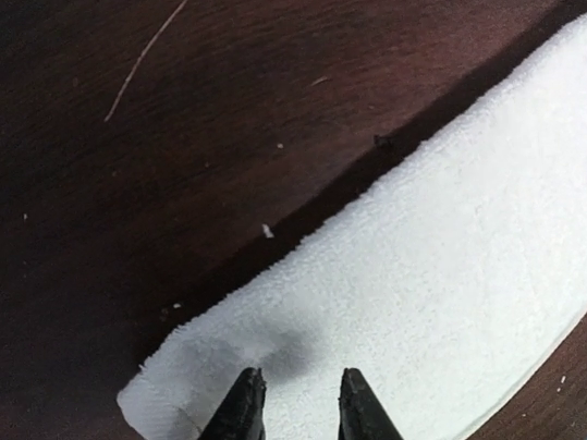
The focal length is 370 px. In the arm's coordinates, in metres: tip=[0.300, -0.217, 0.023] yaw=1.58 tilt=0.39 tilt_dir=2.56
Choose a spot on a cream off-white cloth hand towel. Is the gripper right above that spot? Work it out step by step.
Cream off-white cloth hand towel: at (453, 277)
Where the gripper would land: (290, 360)
Error right in the image ≈ 0.059 m
Error up in the image ≈ 0.021 m
Image right, in the arm's axes = (cos(yaw), sin(yaw)) = (cos(1.58), sin(1.58)) = (-0.009, 1.000)
Image up, in the arm's axes = (-sin(yaw), cos(yaw)) = (-1.000, -0.009)
Move = error right × image right + error up × image up = 0.059 × (-0.009, 1.000) + 0.021 × (-1.000, -0.009) = (-0.022, 0.059) m
Goal = tip + move = (0.300, -0.217) + (-0.022, 0.059) = (0.278, -0.158) m
Length of the move = √((-0.022)² + 0.059²) = 0.063 m
Lined up (within 0.02 m)? 0.063 ≥ 0.02, so no
